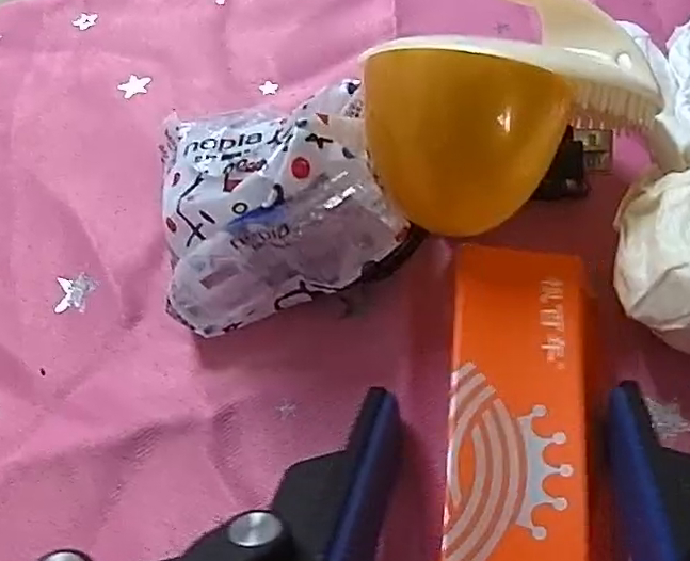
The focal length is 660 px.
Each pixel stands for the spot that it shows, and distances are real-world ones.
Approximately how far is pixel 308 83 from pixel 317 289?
84 mm

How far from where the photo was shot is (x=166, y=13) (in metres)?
0.226

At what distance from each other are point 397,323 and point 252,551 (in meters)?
0.074

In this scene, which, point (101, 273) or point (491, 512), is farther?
point (101, 273)

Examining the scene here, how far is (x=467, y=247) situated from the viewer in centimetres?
13.0

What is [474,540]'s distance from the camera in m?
0.096

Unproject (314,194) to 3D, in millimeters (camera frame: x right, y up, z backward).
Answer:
(-6, 16, -123)

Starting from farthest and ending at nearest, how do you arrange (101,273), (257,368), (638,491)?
1. (101,273)
2. (257,368)
3. (638,491)

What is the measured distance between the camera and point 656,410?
0.124 m

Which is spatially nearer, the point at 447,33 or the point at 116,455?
the point at 116,455

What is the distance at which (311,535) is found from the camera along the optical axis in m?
0.085

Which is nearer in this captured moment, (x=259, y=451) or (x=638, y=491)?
(x=638, y=491)

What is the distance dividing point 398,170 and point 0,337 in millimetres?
112

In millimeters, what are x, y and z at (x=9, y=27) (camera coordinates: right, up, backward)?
(-150, 102, -239)

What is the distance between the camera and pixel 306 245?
12.8cm

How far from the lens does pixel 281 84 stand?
0.643 ft

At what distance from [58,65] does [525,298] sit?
19.1 centimetres

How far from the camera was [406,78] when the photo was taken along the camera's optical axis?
0.380 feet

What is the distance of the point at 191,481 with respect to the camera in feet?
0.420

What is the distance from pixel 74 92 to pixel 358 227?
0.137 metres

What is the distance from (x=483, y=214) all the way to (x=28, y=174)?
0.143 m

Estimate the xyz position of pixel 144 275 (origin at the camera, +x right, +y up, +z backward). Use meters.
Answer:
(-0.051, 0.001, -0.160)

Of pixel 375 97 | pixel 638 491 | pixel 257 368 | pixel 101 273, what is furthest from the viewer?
pixel 101 273
